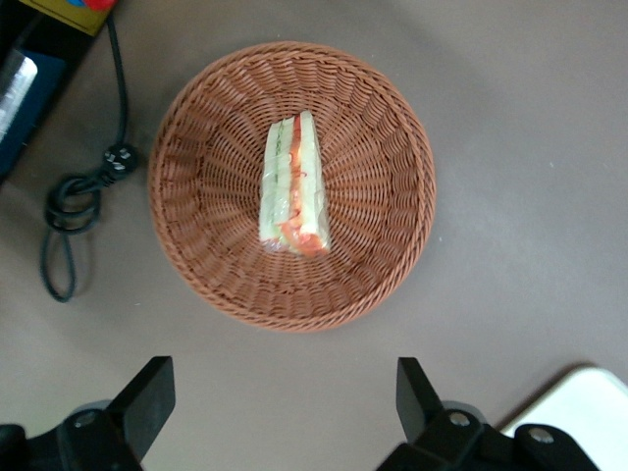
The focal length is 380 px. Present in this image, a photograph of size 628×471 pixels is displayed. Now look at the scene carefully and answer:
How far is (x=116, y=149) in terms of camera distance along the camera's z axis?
1.369ft

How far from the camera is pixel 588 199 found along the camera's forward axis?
0.414 meters

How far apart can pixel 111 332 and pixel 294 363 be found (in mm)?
244

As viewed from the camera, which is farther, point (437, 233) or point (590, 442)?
point (590, 442)

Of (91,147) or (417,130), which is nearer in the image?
(417,130)

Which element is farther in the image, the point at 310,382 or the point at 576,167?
the point at 310,382

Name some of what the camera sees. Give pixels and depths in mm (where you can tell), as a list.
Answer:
- tray [588,411]: 463 mm
- round reddish-brown basket [202,265]: 426 mm
- sandwich [291,186]: 334 mm
- coiled cable [75,211]

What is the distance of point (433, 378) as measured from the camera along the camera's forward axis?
0.474 metres

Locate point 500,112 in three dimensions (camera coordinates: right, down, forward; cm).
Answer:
(19.6, -13.6, 40.2)

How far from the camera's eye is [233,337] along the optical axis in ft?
1.588

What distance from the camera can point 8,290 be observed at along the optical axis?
494 millimetres

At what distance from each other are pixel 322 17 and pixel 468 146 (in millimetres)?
207

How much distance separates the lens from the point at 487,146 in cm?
41.1

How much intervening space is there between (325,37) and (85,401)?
560 mm

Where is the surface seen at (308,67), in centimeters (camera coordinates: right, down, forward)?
(-0.8, -16.9, 36.9)

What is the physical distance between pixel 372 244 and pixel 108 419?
0.348 m

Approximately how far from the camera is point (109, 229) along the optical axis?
46.6cm

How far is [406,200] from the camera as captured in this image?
1.300 feet
